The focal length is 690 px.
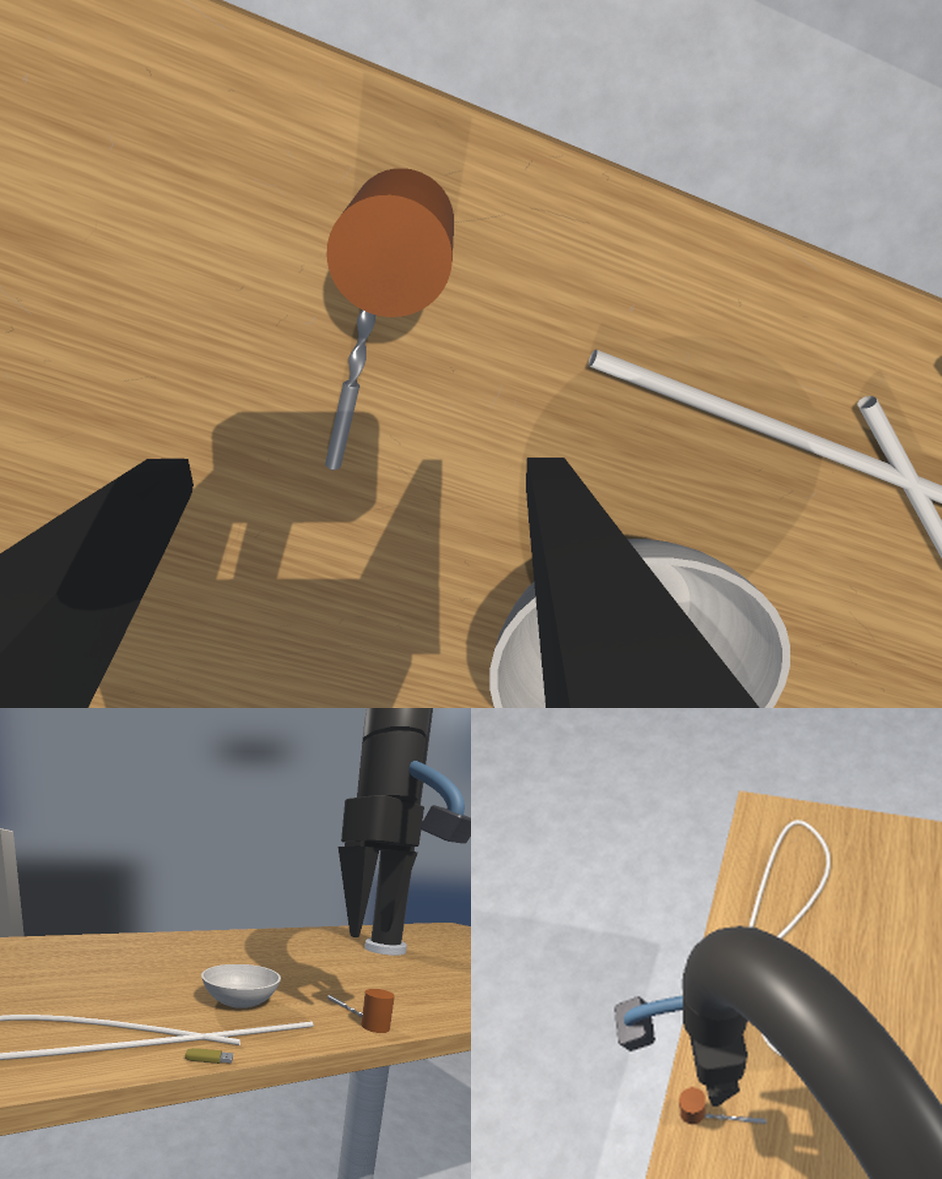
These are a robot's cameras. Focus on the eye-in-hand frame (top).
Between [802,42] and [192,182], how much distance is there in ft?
3.47

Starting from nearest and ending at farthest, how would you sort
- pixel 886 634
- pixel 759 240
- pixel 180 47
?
pixel 180 47, pixel 759 240, pixel 886 634

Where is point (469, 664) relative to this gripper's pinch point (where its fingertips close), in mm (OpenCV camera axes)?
(20, 115, 176)

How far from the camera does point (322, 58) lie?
0.677ft

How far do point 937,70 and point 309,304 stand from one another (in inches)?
45.91

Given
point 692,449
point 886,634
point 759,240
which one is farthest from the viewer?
point 886,634

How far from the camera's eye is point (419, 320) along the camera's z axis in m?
0.24

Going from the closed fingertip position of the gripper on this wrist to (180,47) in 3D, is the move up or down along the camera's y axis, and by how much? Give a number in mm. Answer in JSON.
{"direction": "up", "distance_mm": 113}

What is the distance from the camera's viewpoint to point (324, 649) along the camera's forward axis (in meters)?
0.30

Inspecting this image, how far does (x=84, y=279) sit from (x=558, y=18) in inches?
36.49

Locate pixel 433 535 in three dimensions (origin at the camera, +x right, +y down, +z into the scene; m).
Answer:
(-0.016, 0.073, 0.277)

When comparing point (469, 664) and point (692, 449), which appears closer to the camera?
point (692, 449)

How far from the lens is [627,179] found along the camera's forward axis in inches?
8.74

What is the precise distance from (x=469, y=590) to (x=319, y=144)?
0.19m

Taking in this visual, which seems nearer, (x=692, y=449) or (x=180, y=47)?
(x=180, y=47)

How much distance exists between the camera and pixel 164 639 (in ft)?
0.98

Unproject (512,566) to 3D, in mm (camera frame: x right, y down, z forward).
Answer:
(17, 88, 284)

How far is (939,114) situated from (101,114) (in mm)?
1219

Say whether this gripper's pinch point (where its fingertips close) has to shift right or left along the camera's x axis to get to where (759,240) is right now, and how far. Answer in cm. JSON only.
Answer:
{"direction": "right", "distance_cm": 11.8}

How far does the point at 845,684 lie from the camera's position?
0.31m

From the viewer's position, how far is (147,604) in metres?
0.29

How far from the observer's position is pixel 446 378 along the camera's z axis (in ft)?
0.82

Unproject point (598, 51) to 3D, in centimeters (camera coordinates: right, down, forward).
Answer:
(18.6, -44.4, 101.5)

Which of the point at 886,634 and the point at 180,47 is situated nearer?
the point at 180,47

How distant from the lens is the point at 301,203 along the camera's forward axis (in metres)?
0.22

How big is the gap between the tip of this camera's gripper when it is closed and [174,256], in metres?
0.14
